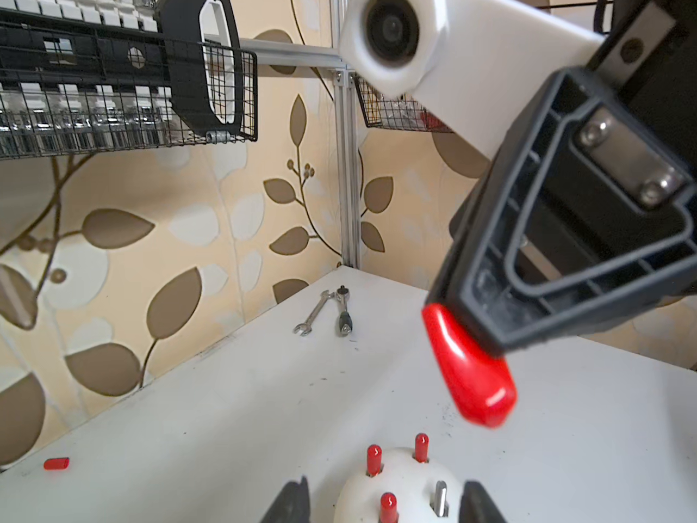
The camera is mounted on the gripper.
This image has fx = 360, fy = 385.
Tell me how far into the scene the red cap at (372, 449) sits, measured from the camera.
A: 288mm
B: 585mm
A: 288mm
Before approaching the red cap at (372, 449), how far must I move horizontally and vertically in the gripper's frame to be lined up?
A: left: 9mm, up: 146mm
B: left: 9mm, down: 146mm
B: left: 9mm, down: 146mm
